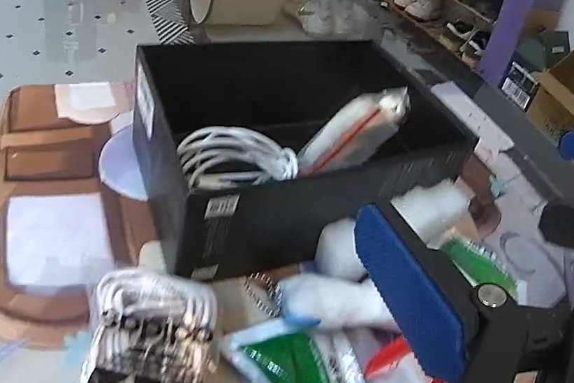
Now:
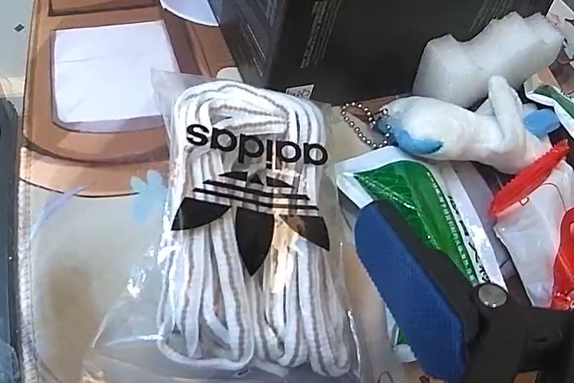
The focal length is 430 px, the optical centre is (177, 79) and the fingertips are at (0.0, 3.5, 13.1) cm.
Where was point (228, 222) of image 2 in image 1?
out of view
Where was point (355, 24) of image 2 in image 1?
[255, 217]
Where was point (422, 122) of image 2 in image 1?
[303, 304]
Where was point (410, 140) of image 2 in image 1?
[293, 317]
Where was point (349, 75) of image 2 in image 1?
[255, 250]
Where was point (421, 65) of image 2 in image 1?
[319, 243]
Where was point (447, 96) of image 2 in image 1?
[338, 273]
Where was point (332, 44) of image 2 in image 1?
[233, 235]
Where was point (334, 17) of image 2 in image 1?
[229, 225]
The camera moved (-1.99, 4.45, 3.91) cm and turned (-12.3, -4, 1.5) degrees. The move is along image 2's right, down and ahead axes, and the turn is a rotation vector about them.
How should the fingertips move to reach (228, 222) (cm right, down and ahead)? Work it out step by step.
Match in image 1: out of view, so can't triangulate
Depth by eye ≈ 11.3 cm
Right of the camera ≈ 1.4 cm
Down from the camera ≈ 3.9 cm
From the fingertips = (right, down, depth) - fingertips = (1.4, 3.9, 11.3) - (0.0, 3.5, 13.1) = (1.4, 0.4, -1.8) cm
Between the fingers? yes
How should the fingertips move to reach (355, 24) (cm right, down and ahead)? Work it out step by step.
Match in image 1: (255, 217)
Lens distortion: too large to triangulate
Depth by eye ≈ 14.6 cm
Right of the camera ≈ 6.4 cm
Down from the camera ≈ -2.0 cm
From the fingertips = (right, down, depth) - fingertips = (6.4, -2.0, 14.6) - (0.0, 3.5, 13.1) = (6.4, -5.5, 1.5) cm
Between the fingers? no
